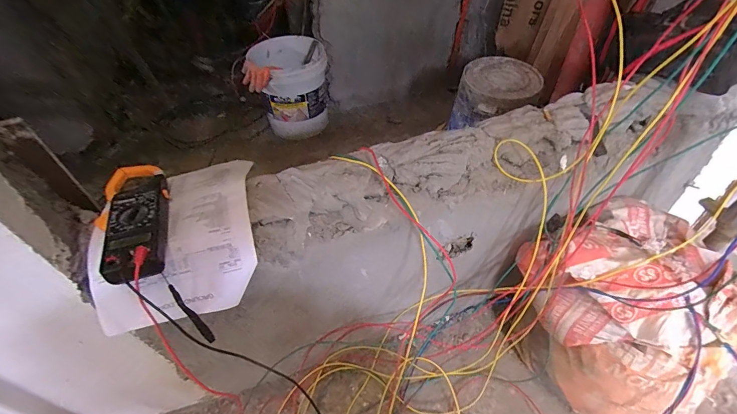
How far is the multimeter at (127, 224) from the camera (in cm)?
50.9
